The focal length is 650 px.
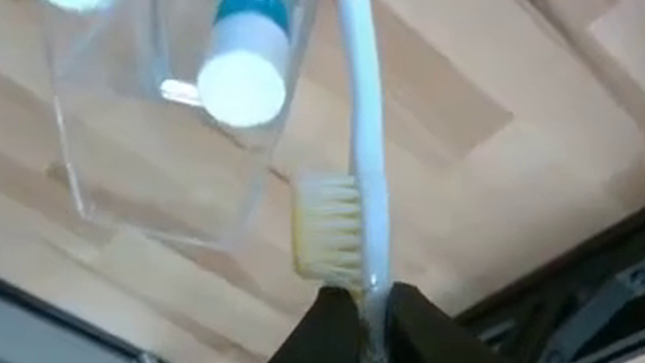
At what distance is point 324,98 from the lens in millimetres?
278

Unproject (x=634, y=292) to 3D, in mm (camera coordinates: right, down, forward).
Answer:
(148, 53, 306)

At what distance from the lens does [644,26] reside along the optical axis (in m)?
0.248

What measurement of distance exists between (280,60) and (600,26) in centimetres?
14.4

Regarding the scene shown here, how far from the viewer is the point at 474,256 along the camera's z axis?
1.096 ft

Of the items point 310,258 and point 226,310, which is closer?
point 310,258

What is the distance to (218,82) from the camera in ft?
0.548

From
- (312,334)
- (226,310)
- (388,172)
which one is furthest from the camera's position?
(226,310)

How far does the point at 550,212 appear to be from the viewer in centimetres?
31.1

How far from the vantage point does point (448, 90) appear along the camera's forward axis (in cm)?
27.2

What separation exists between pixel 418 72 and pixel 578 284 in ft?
0.433

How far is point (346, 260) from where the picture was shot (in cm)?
10.2

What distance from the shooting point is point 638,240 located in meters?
0.300

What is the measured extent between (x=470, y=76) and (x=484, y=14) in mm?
27

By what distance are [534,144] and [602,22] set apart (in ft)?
0.196

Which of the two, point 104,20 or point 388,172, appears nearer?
point 104,20

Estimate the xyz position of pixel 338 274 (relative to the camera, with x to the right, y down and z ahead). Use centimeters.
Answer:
(0.2, 1.4, 10.0)
